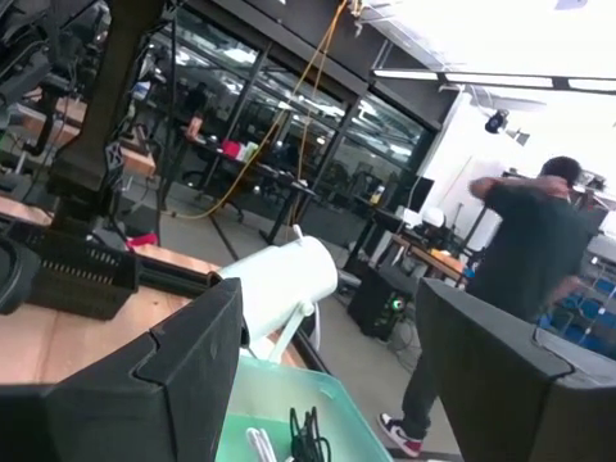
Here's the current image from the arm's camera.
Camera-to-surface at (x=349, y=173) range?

approx. 4.89m

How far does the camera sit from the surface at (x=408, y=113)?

approx. 4.90m

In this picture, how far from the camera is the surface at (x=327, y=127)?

approx. 4.65m

